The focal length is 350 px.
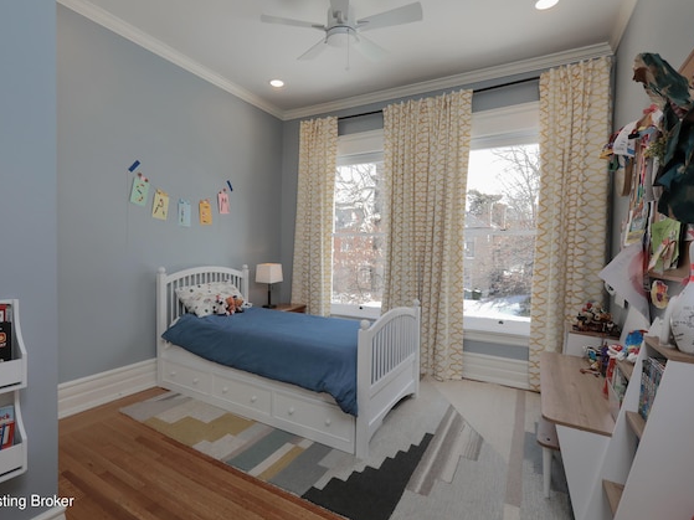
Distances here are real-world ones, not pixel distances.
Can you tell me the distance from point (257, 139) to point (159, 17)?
1.58 metres

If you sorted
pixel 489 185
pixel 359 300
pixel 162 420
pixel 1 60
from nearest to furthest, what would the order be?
1. pixel 1 60
2. pixel 162 420
3. pixel 489 185
4. pixel 359 300

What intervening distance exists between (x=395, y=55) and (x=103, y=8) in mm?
2303

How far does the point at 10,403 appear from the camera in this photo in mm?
1249

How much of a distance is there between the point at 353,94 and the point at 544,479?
3757 mm

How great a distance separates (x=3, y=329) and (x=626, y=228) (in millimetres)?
3155

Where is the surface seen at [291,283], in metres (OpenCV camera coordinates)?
(-0.73, 0.30, 4.40)

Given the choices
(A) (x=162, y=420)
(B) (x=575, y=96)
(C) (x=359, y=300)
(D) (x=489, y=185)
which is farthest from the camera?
(C) (x=359, y=300)

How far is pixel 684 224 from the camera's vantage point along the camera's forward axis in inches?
53.0

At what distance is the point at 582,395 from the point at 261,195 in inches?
140

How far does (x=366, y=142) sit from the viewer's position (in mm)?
3938

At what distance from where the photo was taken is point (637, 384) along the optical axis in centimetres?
130

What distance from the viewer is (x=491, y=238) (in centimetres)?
350

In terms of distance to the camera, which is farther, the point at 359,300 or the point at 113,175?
the point at 359,300

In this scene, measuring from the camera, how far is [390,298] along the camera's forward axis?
3.67m

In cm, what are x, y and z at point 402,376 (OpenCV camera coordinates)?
(43, 91, 271)

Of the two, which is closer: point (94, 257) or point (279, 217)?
point (94, 257)

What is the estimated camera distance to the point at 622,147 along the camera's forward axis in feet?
6.78

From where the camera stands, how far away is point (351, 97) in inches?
156

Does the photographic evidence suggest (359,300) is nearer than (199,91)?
No

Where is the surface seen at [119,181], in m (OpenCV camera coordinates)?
(-1.82, -0.63, 2.67)

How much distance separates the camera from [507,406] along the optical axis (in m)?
2.84

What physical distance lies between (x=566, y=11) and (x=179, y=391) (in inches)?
163
